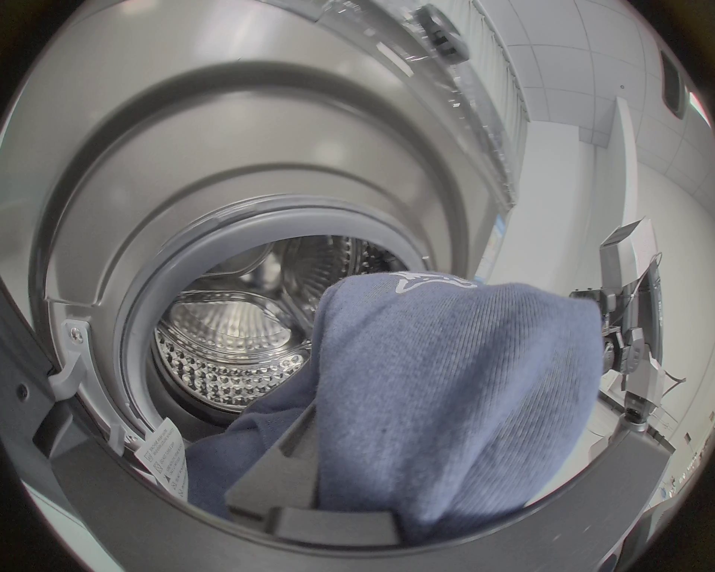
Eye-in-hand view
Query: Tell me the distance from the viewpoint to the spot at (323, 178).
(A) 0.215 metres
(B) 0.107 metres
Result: B
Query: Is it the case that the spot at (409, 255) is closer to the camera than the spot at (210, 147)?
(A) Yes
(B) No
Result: B
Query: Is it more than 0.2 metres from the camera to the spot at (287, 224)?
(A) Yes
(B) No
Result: B
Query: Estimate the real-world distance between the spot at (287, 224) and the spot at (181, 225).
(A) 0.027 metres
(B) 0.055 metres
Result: B
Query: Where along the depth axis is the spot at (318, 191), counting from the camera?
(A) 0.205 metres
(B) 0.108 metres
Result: B
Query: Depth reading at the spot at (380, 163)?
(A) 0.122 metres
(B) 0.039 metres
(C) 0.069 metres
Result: A
